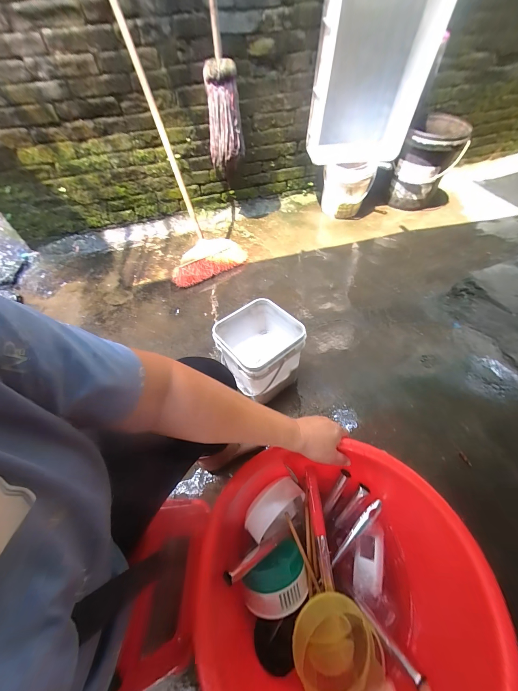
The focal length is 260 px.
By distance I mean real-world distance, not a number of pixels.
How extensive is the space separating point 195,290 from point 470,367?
1.145 meters

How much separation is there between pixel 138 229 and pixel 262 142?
80.1cm

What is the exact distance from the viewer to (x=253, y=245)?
142.6cm

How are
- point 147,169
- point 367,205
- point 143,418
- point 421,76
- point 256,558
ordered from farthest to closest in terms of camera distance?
point 367,205 → point 147,169 → point 421,76 → point 256,558 → point 143,418

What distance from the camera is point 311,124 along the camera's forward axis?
125.2cm

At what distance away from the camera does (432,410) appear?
812 millimetres

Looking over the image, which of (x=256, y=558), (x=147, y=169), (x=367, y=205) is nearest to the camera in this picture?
(x=256, y=558)

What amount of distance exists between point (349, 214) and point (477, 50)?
2.905ft

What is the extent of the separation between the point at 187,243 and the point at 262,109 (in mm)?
726

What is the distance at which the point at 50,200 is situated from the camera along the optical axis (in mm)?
1257

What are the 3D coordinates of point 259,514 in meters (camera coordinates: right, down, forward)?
(0.000, 0.310, 0.476)

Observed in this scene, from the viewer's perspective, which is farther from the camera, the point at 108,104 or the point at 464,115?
the point at 464,115

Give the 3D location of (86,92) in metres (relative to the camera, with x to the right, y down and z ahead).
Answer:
(-0.684, -1.001, 1.024)

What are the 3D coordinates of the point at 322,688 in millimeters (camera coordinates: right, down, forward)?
(98, 534, 403)

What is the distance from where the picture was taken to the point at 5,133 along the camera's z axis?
1039 millimetres

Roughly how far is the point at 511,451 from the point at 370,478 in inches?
20.74

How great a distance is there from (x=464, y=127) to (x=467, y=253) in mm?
572

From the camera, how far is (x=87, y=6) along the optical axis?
2.956 ft

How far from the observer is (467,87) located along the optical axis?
4.411 ft

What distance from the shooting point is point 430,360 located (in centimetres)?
93.7

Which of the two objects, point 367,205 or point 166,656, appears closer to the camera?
point 166,656

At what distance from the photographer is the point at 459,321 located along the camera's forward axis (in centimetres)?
101.6

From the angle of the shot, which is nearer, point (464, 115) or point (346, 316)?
point (346, 316)
